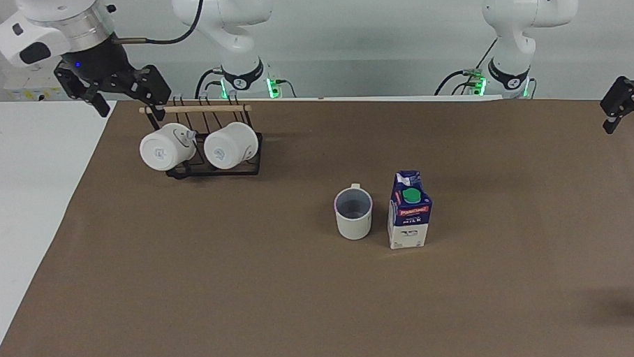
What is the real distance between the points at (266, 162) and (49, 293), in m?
0.53
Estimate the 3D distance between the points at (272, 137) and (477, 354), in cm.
73.6
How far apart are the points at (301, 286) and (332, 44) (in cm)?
122.3
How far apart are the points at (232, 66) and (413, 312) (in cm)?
85.7
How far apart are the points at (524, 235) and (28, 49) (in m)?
0.94
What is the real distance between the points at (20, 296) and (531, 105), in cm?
131.5
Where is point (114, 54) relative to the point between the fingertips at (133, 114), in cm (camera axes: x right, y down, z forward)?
4.4, -6.2, -12.4
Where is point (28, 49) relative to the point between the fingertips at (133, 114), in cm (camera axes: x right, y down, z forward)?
-1.1, -4.5, -19.9
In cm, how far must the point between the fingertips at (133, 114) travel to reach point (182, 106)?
27.1
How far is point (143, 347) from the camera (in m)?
0.83
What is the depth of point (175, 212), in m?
1.01
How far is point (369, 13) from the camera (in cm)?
170.5
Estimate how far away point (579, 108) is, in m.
1.24
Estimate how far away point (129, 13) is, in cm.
166.6
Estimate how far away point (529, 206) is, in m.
1.04
